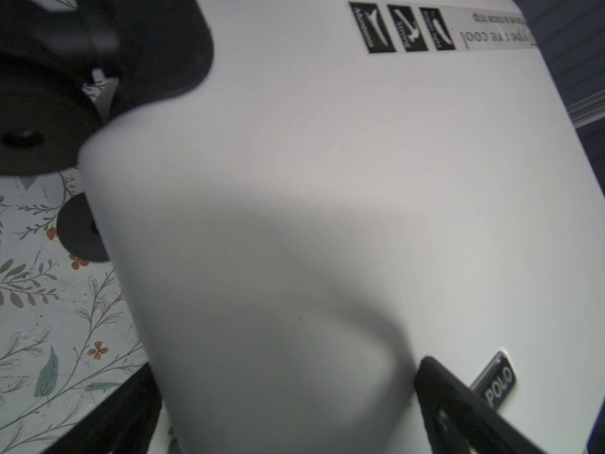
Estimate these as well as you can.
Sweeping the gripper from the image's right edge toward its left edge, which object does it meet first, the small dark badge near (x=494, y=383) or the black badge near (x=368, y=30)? the small dark badge
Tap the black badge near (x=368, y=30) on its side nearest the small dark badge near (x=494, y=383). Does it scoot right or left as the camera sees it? left
